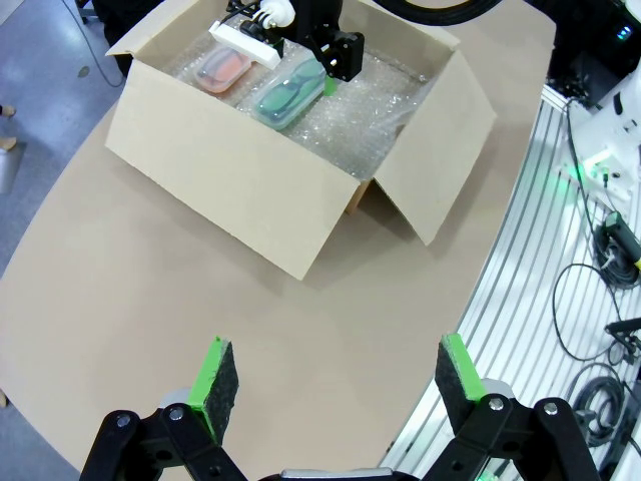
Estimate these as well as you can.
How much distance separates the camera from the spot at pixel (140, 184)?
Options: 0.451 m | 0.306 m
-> 0.451 m
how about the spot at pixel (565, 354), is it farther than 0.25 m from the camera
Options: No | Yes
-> Yes
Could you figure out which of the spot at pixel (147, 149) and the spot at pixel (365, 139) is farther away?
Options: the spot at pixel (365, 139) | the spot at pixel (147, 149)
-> the spot at pixel (365, 139)
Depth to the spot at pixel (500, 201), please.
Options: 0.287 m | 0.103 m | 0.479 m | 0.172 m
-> 0.479 m
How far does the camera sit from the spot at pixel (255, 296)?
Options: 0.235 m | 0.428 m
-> 0.428 m
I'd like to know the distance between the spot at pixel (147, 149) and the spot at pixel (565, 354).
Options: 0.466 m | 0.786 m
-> 0.786 m
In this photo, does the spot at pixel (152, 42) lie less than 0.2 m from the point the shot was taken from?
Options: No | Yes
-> No
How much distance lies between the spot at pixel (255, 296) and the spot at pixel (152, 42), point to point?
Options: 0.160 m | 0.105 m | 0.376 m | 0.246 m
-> 0.376 m
